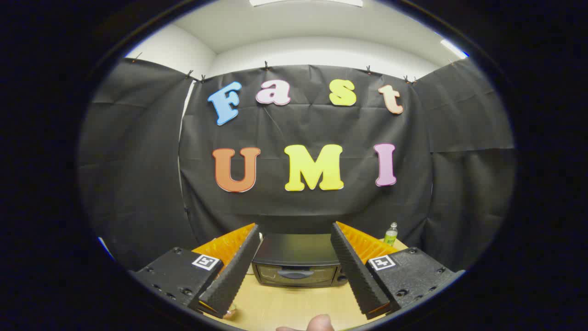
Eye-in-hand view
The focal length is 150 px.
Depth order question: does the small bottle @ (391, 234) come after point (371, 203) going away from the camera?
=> no
